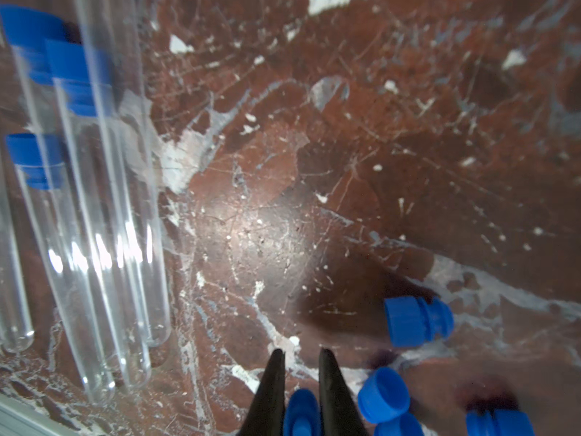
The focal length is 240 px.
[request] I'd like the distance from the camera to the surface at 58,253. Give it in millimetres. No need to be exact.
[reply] about 138 mm
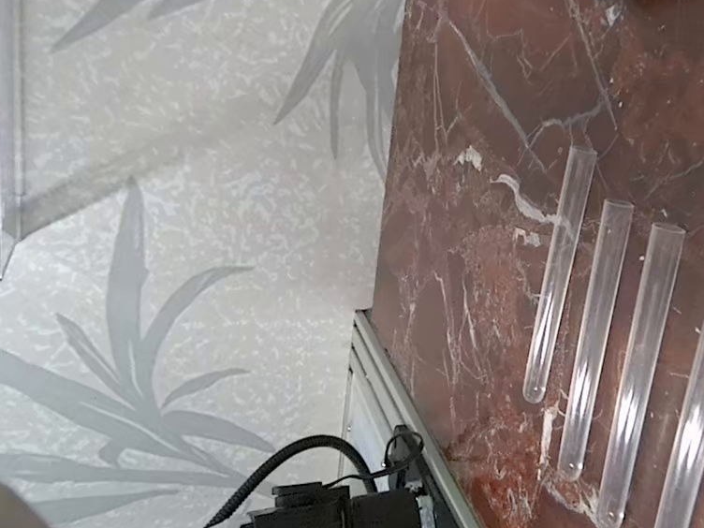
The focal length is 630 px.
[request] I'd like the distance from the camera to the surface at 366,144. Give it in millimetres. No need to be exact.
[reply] about 749 mm
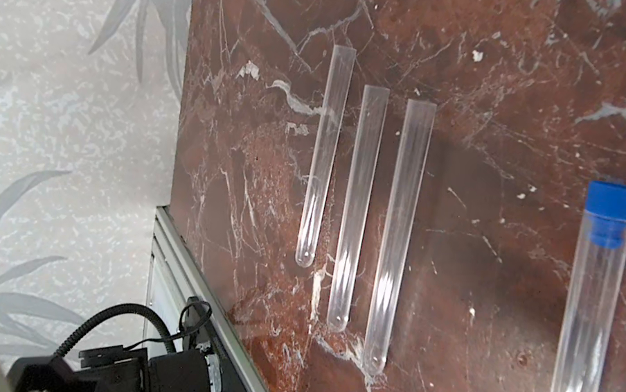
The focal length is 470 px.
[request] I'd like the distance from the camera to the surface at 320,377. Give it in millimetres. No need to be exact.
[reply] about 343 mm
